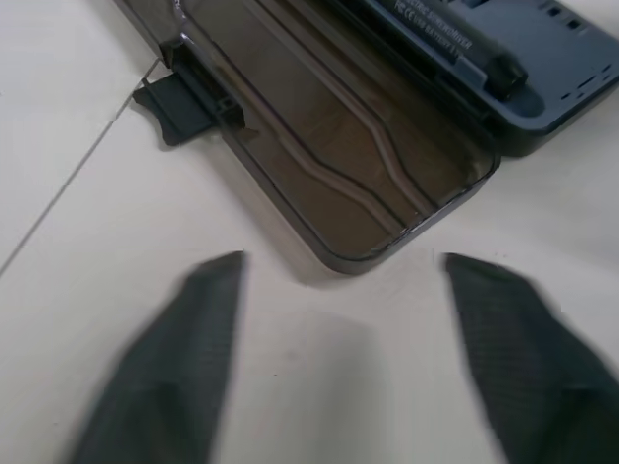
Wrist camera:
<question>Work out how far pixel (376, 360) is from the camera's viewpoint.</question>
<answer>12.6 cm</answer>
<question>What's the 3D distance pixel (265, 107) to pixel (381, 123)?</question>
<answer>4.9 cm</answer>
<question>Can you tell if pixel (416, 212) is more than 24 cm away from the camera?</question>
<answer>No</answer>
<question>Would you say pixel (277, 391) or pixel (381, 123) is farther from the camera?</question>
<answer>Pixel (381, 123)</answer>
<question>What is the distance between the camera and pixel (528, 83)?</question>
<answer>15.5 cm</answer>
